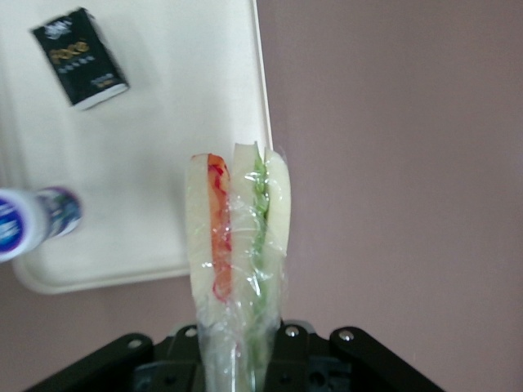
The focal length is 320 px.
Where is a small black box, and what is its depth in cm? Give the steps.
Position in the image: (91, 77)
Opposite edges: (55, 72), (105, 46)
Size in the image = sqrt((105 - 55)^2 + (72 - 46)^2) = 56 px
Physical size: about 5.0 cm
Distance = focal length * physical size / size in the image = 320 * 5.0 / 56 = 28.6 cm
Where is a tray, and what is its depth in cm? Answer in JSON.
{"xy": [188, 55], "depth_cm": 31.8}
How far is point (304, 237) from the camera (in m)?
0.350
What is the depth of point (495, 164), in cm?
36.7
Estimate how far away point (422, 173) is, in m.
0.358
